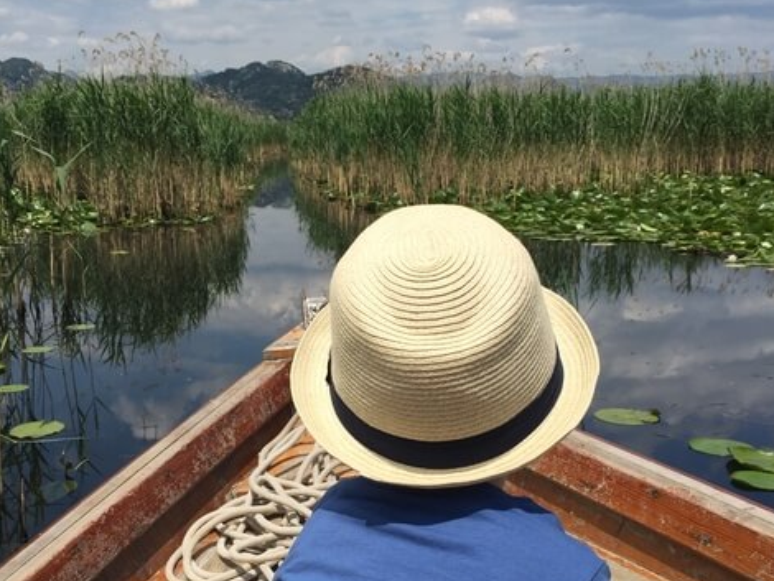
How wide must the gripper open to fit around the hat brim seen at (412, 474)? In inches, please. 10.0 in
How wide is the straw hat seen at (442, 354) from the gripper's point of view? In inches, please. 9.5 in
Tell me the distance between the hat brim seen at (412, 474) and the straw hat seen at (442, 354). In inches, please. 4.0 in
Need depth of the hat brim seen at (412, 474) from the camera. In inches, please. 39.0 in
